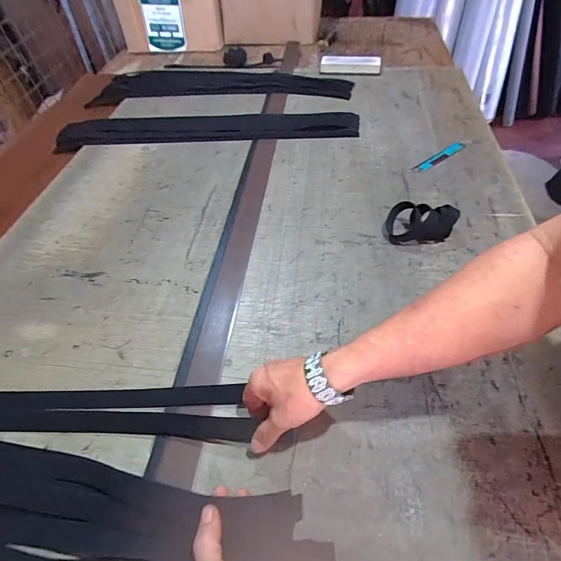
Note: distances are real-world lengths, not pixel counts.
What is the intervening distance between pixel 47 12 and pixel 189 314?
1.425m

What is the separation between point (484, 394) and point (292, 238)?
0.384 metres

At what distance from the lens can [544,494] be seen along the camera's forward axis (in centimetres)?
37.9

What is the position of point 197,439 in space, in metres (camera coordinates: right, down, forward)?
(-0.102, 0.195, 0.433)

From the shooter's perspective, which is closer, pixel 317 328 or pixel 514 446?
pixel 514 446

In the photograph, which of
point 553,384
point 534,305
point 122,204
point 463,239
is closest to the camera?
point 534,305

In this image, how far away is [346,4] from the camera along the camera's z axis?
2.139 metres

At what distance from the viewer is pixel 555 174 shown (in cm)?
193.8

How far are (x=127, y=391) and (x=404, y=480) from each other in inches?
14.35

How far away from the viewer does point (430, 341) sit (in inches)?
12.91

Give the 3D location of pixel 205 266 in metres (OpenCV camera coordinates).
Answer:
(-0.132, -0.025, 0.621)

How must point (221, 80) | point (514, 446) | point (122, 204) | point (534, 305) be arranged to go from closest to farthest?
1. point (534, 305)
2. point (514, 446)
3. point (122, 204)
4. point (221, 80)

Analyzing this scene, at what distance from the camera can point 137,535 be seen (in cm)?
33.9

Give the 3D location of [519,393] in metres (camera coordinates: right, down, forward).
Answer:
(0.303, 0.144, 0.450)

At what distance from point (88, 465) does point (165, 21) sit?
56.90 inches

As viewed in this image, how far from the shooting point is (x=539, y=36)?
2.094 meters

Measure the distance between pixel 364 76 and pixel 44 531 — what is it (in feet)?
3.986

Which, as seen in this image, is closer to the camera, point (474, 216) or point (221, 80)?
point (474, 216)

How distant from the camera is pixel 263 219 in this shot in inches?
27.12

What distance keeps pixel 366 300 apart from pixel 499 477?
0.271m

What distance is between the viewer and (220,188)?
0.765 metres

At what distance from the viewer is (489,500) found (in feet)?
1.242

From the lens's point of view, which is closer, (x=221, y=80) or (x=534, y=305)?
(x=534, y=305)
